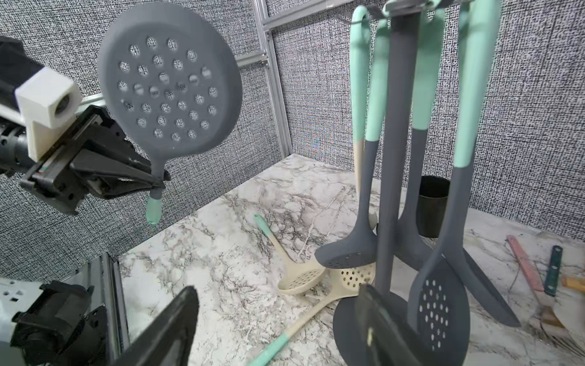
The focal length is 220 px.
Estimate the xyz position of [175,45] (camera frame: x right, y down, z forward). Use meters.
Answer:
(-0.075, -0.082, 0.135)

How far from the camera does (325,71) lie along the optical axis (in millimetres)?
730

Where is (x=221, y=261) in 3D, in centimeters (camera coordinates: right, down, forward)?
(-18.1, 18.3, 56.1)

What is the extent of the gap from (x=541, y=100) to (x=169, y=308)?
624mm

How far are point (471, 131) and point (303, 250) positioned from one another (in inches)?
17.26

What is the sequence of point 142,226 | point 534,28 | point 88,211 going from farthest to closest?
point 142,226 → point 88,211 → point 534,28

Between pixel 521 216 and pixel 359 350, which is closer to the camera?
pixel 359 350

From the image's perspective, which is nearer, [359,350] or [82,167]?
[82,167]

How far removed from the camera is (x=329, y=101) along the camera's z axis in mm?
776

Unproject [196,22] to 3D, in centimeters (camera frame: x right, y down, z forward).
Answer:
(-6.1, -9.5, 13.4)

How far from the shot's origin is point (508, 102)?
45.6cm

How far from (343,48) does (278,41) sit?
0.287m

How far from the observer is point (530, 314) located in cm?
37.2

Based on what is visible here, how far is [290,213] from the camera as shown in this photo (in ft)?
2.197

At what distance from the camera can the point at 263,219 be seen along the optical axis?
661mm

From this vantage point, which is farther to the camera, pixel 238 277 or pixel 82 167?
pixel 238 277

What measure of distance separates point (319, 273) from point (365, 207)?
23.5 centimetres

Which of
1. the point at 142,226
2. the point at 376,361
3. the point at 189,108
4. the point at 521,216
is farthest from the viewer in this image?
the point at 142,226

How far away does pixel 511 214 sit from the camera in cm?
53.0

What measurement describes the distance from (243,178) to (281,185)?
0.221 m

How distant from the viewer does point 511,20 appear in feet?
1.320

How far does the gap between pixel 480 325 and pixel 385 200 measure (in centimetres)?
29.8

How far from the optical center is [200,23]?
13.5cm
